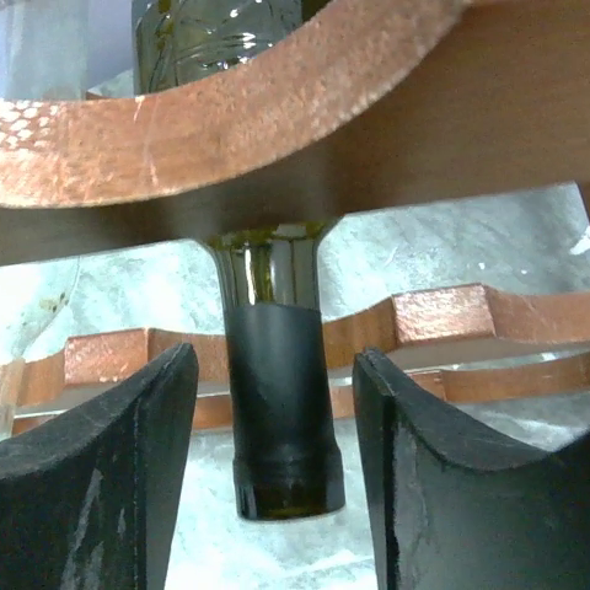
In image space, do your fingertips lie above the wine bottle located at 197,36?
no

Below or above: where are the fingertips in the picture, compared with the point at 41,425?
above

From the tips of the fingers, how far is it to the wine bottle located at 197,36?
9.1 cm

